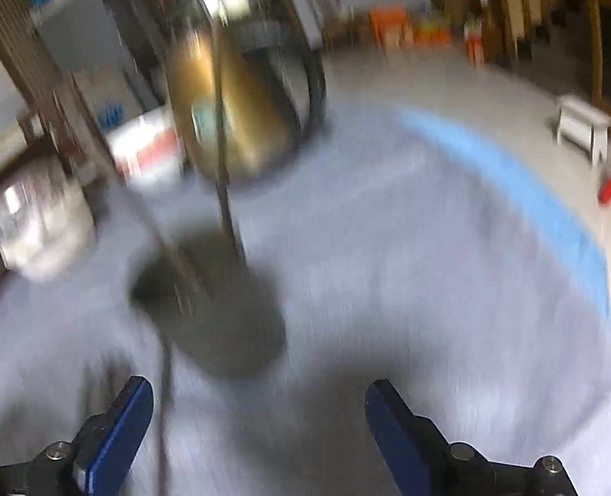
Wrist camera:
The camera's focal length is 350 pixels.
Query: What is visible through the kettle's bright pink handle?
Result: The kettle's handle is black, not bright pink.
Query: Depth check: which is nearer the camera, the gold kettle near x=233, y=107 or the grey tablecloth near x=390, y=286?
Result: The grey tablecloth.
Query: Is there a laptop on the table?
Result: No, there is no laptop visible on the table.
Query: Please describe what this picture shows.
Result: The blurry picture shows a grey-covered table with a dark cup holding long thin sticks, a gold kettle with a black handle and some whitish containers, with two gripper fingers in the foreground and a pale floor beyond.
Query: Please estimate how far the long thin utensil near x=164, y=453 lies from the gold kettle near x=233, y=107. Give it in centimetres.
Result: 36.6 centimetres.
